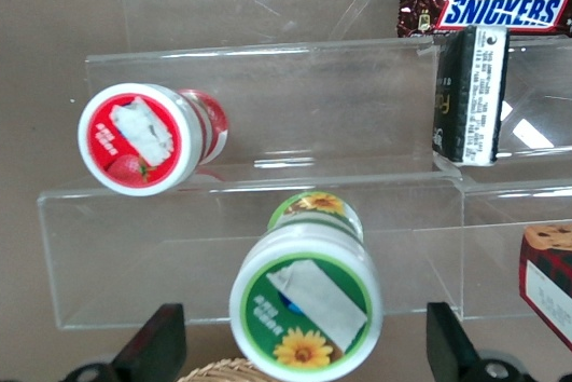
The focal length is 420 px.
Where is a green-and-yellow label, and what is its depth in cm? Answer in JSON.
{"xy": [306, 307], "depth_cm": 14.3}
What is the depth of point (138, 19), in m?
0.353
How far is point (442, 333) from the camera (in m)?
0.117
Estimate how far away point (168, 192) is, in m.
0.225
